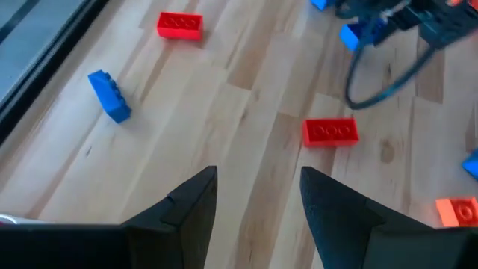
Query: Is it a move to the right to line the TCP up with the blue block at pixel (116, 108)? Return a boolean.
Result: False
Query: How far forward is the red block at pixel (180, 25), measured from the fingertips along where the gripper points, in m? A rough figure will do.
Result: 0.29 m
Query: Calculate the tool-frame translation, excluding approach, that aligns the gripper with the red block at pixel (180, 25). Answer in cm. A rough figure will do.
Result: 10 cm left; 9 cm up
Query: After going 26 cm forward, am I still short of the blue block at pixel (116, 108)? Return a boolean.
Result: False
